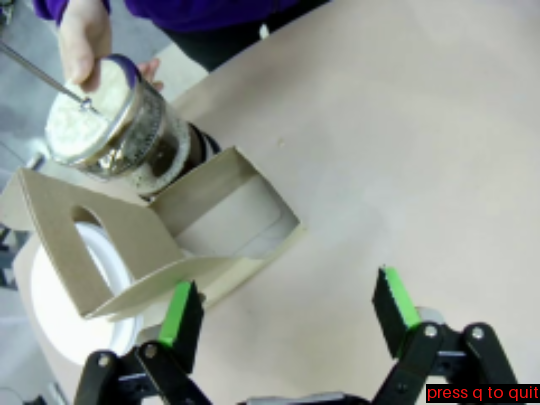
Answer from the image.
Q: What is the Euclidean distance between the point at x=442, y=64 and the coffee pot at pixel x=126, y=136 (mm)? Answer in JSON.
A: {"answer_mm": 360}
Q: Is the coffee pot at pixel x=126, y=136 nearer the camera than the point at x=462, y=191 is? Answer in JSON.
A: {"answer": true}
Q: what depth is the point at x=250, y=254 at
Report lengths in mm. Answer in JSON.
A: {"answer_mm": 314}
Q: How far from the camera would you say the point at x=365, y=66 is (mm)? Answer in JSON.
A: {"answer_mm": 329}
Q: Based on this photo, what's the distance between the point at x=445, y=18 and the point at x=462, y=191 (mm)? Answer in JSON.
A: {"answer_mm": 256}
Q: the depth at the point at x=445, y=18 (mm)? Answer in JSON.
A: {"answer_mm": 322}
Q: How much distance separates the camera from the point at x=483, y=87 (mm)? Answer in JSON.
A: {"answer_mm": 296}
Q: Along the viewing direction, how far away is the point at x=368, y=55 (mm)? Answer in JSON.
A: {"answer_mm": 332}
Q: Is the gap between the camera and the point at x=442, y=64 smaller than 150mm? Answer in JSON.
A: {"answer": false}
